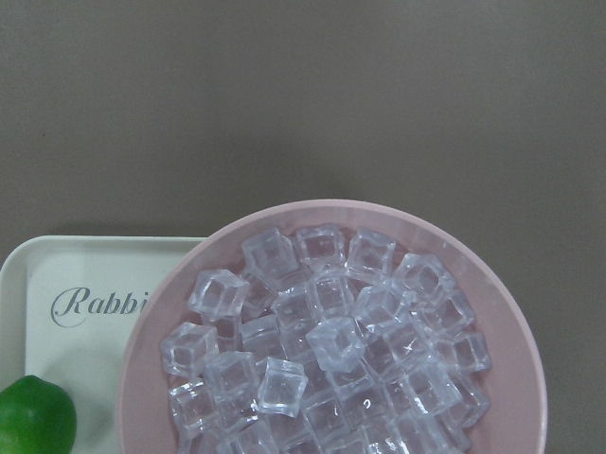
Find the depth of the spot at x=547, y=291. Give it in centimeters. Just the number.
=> 30.7
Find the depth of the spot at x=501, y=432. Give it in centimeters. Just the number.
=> 23.0
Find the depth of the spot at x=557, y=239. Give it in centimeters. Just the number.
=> 30.7
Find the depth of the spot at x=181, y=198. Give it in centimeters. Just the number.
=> 30.7
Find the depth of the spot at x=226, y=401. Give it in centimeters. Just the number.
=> 24.0
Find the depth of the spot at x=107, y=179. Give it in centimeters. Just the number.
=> 30.7
